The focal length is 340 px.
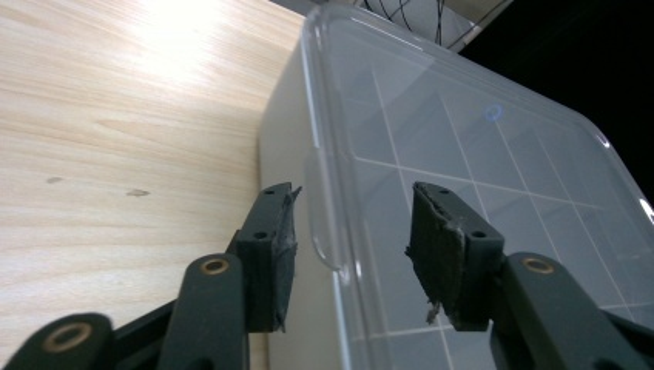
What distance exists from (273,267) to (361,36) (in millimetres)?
155

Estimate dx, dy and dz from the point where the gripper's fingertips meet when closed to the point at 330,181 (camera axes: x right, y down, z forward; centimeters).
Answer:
(-0.8, -0.9, 0.1)

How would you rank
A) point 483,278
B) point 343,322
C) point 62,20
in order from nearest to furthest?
point 483,278, point 343,322, point 62,20

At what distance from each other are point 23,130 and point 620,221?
401 millimetres

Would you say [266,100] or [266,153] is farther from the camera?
[266,100]

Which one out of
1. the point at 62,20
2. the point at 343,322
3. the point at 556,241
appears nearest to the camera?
the point at 343,322

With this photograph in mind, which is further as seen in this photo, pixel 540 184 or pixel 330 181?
pixel 540 184

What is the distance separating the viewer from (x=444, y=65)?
0.216 meters

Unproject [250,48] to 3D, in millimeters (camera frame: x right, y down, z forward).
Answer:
(-57, -103, 250)

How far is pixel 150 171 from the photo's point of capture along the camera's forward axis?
0.169 meters

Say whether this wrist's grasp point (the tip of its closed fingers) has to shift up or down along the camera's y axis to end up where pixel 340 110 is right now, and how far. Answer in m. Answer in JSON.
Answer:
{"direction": "up", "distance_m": 0.037}

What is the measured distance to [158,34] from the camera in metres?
0.212

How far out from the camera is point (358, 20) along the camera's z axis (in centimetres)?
18.2

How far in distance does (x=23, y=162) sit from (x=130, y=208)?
46 mm

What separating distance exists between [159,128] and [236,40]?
10.2 centimetres

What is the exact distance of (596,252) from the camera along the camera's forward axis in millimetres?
255

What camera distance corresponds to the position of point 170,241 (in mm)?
159

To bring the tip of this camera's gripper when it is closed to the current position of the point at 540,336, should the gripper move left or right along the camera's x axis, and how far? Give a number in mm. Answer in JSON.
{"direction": "right", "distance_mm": 24}

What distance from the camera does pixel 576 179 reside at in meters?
0.277

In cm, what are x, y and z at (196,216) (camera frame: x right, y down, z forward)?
(-6.7, 1.6, 17.1)

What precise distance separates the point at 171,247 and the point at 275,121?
0.274ft

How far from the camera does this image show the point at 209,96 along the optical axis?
210 millimetres

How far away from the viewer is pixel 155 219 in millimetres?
160

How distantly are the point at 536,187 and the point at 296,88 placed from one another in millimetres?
206

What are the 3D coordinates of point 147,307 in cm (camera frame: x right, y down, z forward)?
(-7.7, 5.2, 14.2)

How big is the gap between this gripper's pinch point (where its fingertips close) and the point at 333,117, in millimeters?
38

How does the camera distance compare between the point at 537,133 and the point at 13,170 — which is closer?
the point at 13,170
